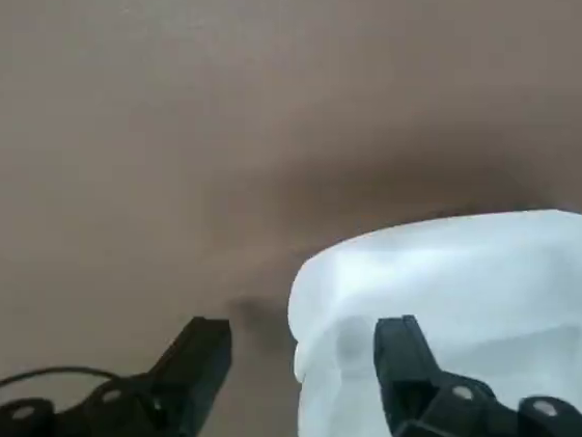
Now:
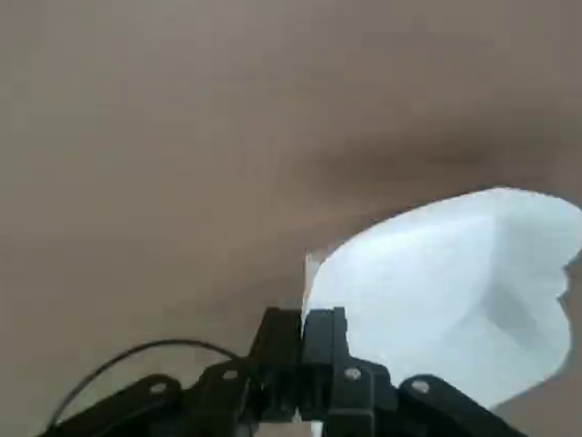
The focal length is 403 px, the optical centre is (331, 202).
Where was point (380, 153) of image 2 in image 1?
[389, 193]
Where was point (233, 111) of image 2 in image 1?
[200, 146]
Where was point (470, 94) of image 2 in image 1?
[501, 116]
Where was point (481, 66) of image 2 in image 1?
[514, 81]
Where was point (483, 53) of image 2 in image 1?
[517, 64]
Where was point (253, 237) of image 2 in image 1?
[230, 305]
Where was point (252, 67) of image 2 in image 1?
[222, 90]
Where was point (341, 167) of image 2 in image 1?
[341, 213]
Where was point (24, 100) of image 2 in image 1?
out of view
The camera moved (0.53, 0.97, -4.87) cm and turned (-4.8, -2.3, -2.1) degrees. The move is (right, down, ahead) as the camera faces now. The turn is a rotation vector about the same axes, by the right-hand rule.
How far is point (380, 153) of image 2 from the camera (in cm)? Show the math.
Same point in image 1: (389, 193)
Lens distortion: small
With the camera's turn undone = (389, 193) rotated by (4.8, 2.3, 2.1) degrees = (407, 161)
Parallax in x = 407 − 380 = 27 px
Pixels from centre = 407 − 331 = 76 px
Depth = (focal length × move right − pixels from centre × move ahead) / parallax = (403 × 0.53 − 76 × (-4.87)) / 27 = (213.59 − (-370.12)) / 27 = 583.71 / 27 = 21.6 cm
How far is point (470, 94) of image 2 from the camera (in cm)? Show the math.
Same point in image 1: (501, 116)
Lens distortion: small
With the camera's turn undone = (501, 116) rotated by (4.8, 2.3, 2.1) degrees = (528, 85)
Parallax in x = 528 − 470 = 58 px
Pixels from centre = 528 − 331 = 197 px
Depth = (focal length × move right − pixels from centre × move ahead) / parallax = (403 × 0.53 − 197 × (-4.87)) / 58 = (213.59 − (-959.39)) / 58 = 1172.98 / 58 = 20.2 cm
